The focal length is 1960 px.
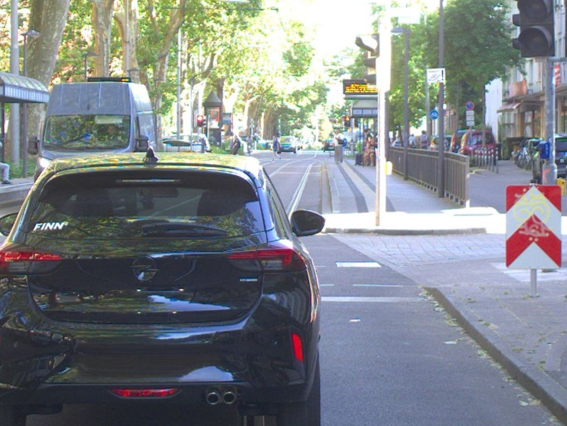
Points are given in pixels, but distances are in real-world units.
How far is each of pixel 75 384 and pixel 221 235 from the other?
957 mm

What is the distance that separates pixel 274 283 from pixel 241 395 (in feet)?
1.84

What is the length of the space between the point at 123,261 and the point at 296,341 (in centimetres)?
88

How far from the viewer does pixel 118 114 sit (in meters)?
40.0

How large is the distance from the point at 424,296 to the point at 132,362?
10442 millimetres

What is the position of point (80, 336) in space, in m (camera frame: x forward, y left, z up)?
(8.98, 0.93, -0.56)

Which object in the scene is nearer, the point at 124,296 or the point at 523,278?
the point at 124,296

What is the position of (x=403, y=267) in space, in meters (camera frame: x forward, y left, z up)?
(23.65, -1.45, -0.64)

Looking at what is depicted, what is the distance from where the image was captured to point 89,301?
9.00 m

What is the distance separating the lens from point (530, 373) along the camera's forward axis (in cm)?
1259

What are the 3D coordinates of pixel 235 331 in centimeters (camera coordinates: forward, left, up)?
(905, 22, -54)

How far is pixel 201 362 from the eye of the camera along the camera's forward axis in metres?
8.96

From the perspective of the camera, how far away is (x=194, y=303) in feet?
29.7

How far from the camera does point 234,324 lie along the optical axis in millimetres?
9024

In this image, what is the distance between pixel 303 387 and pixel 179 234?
90cm

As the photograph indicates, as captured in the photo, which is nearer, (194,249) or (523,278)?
(194,249)

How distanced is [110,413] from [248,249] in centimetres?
98

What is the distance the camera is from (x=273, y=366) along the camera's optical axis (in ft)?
29.7

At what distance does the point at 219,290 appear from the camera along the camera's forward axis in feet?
29.7

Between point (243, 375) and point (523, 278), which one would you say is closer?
point (243, 375)

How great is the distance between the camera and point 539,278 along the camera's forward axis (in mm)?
21201
